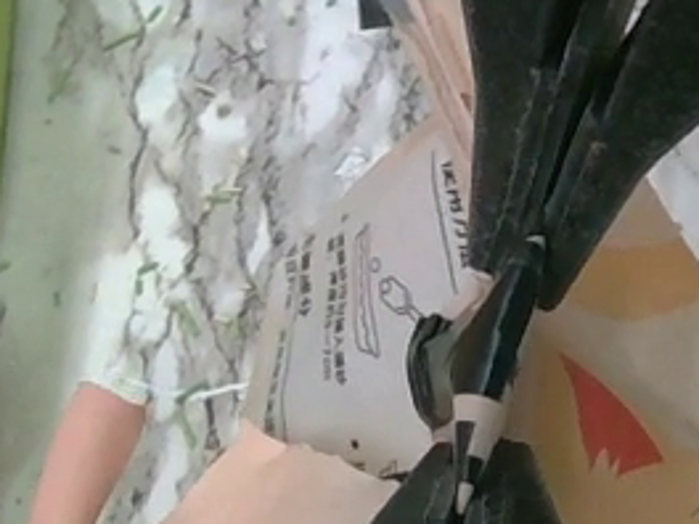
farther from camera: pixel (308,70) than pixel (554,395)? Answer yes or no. yes
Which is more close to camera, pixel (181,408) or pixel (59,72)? pixel (181,408)
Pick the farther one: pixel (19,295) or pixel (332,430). pixel (19,295)
